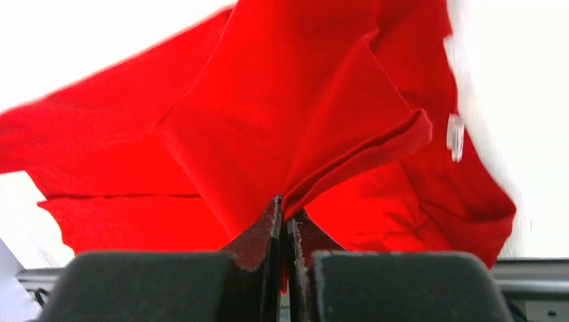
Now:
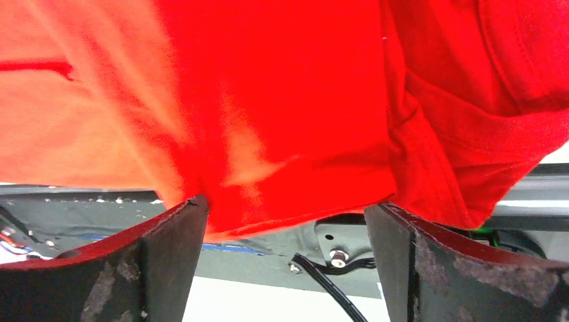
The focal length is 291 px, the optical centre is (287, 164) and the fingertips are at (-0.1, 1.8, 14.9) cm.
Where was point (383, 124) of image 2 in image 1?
[406, 229]
